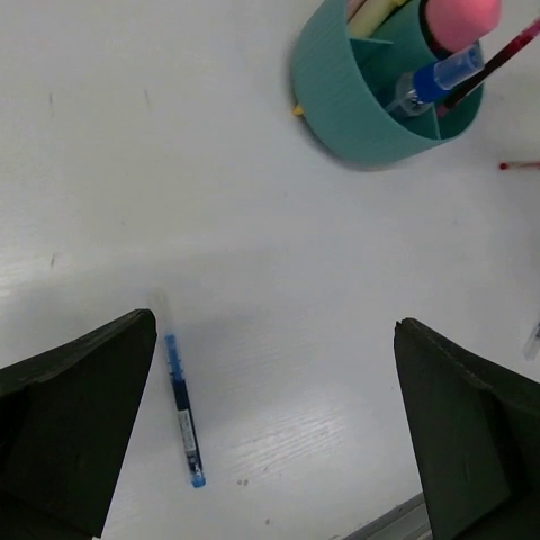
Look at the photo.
Q1. The length of the blue-capped bottle at x=423, y=87 is what (centimetres)? A rough figure will do. Don't use digits.
A1. seven centimetres

Q2. What distance separates the blue-capped bottle at x=423, y=87 from the blue pen at x=191, y=435 (centimetres)? A rough figure will do. Don't use digits.
A2. twenty-nine centimetres

Q3. What would you say the width of the blue-capped bottle at x=423, y=87 is (centimetres)? A rough figure will do. Don't use digits.
A3. two centimetres

Q4. How far does the teal organizer at x=339, y=68 lie from the point of view of this shot (centimetres)? A rough figure will do. Don't use digits.
A4. thirty-two centimetres

